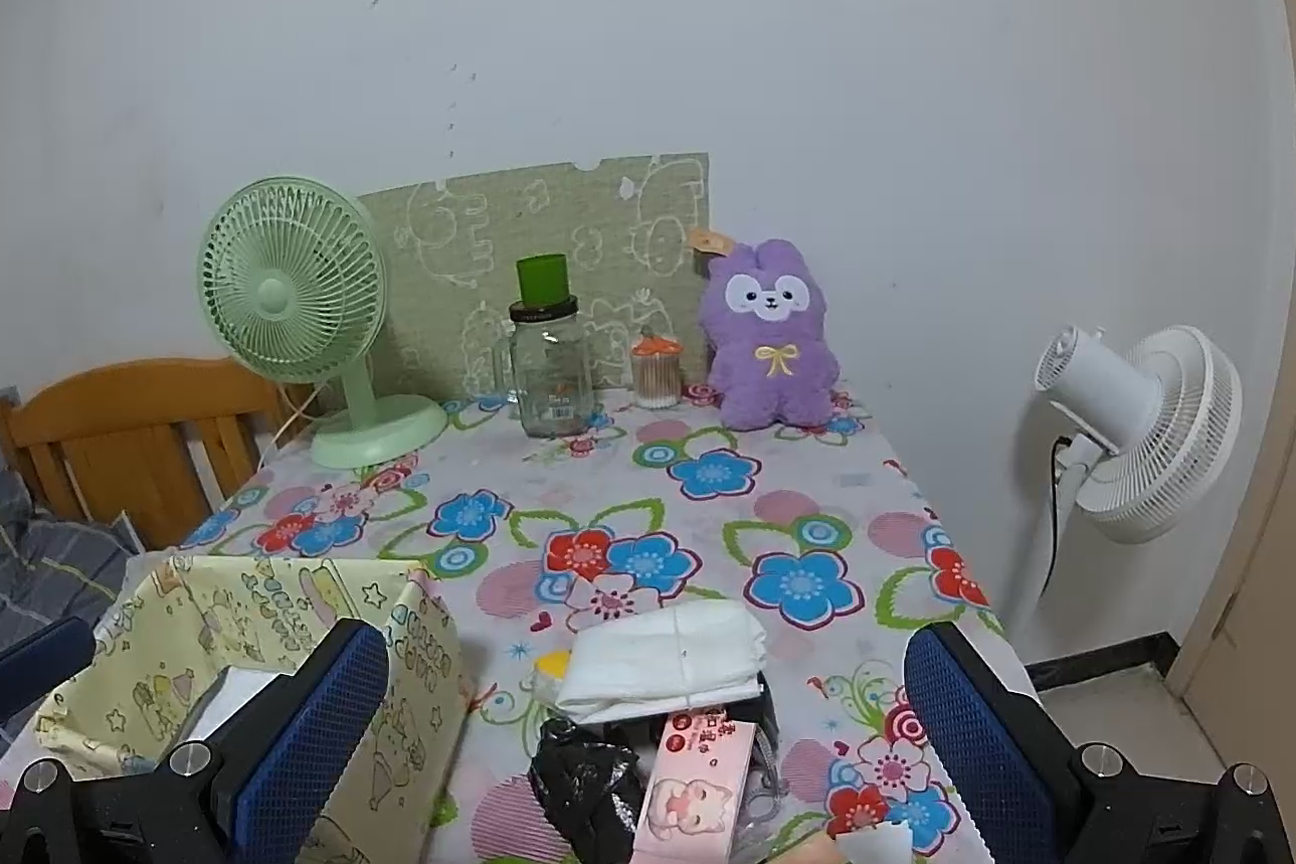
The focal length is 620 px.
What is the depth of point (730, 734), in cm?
24.3
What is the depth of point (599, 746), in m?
0.26
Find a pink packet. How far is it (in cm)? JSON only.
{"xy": [704, 751], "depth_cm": 23.9}
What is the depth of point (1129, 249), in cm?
66.3
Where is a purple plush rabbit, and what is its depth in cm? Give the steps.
Pixel: (777, 370)
Edge pixels: (713, 345), (822, 328)
Span in the image = √((822 - 713)² + (345 - 328)²) = 110 px
Physical span ≈ 12.0 cm
Depth = focal length · physical span / span in the image = 620 · 12.0 / 110 = 67.6 cm
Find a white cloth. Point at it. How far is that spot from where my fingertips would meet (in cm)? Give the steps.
Where the fingertips would meet: at (651, 619), depth ≈ 12.9 cm
White cloth: at (693, 651), depth ≈ 26.2 cm
Ahead = object depth - fingertip depth = 26.2 - 12.9 = 13.3 cm
Right of the fingertips ≈ 2.0 cm
Down from the fingertips ≈ 5.2 cm
Straight-line distance = √(ahead² + right² + down²) = √(13.3² + 2.0² + 5.2²) = 14.4 cm
